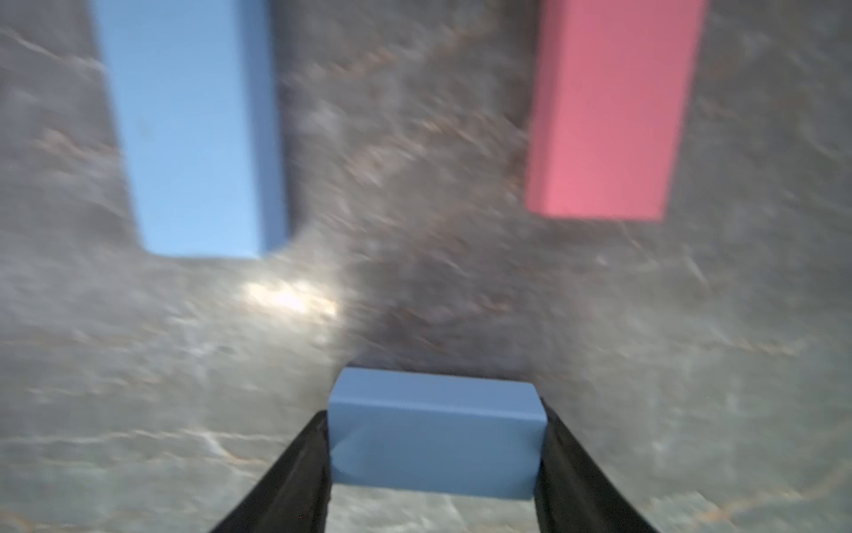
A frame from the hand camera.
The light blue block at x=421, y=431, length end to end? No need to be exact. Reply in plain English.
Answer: At full length, the light blue block at x=421, y=431 measures close to 6 cm.
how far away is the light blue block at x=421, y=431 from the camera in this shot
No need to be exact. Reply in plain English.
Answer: The z-distance from the camera to the light blue block at x=421, y=431 is 8 cm.
